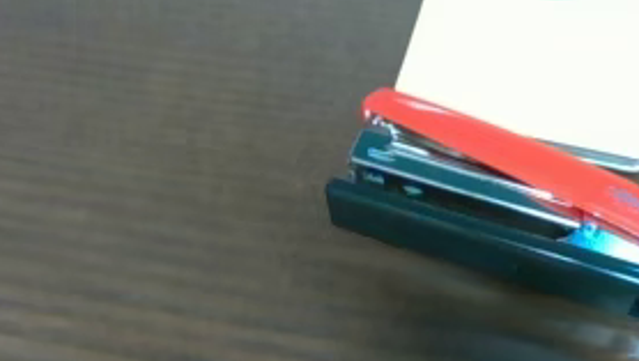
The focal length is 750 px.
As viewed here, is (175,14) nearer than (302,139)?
No

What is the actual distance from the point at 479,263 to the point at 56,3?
0.546ft

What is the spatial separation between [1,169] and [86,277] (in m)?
0.046

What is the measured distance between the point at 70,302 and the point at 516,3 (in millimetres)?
151

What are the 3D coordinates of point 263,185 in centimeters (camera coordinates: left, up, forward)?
(1.5, -0.2, 22.5)

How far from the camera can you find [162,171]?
9.08 inches

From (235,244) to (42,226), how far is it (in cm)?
5.2

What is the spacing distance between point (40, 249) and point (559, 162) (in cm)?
14.1

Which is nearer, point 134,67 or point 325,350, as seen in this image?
point 325,350

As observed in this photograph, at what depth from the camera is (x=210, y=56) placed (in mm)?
255

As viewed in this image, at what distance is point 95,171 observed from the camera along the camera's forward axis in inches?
9.16

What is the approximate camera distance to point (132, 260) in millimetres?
214

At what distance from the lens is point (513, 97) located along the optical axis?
0.215 meters

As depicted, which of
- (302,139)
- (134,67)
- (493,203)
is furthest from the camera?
(134,67)

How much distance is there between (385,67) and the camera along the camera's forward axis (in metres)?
0.247

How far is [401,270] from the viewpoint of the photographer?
0.204 metres

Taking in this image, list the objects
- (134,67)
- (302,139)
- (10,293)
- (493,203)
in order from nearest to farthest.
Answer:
(493,203), (10,293), (302,139), (134,67)

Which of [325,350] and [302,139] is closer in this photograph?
[325,350]

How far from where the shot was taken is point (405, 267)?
0.670 ft

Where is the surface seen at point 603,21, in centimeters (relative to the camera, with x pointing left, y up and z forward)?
(-8.5, 4.9, 21.9)

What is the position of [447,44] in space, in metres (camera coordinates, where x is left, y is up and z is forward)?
(-0.039, 0.041, 0.227)

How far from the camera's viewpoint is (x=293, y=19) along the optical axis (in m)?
0.262
